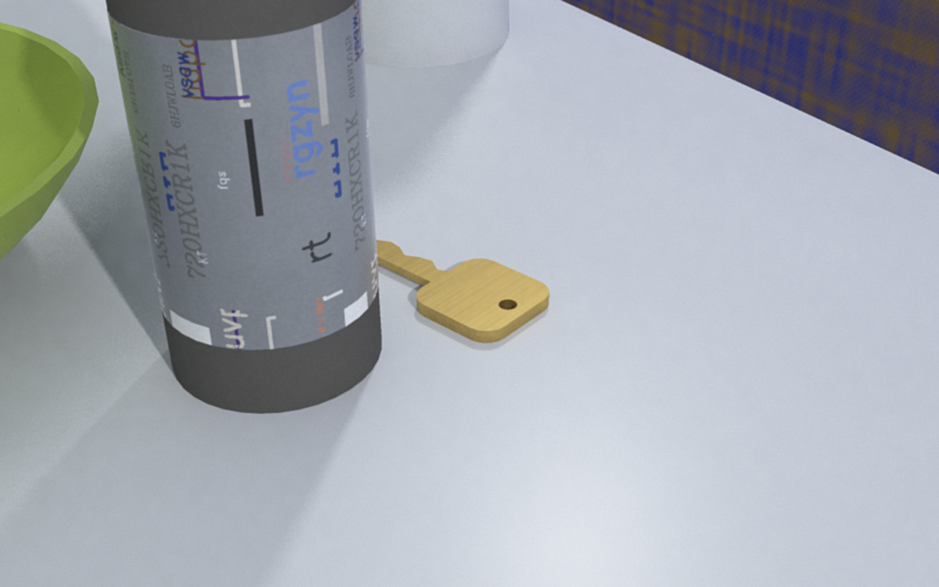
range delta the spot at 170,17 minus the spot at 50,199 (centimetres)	-5.6
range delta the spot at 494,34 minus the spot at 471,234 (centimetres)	9.4
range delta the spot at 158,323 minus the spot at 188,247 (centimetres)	4.3
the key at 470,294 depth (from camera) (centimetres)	25.7
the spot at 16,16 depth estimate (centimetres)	41.1
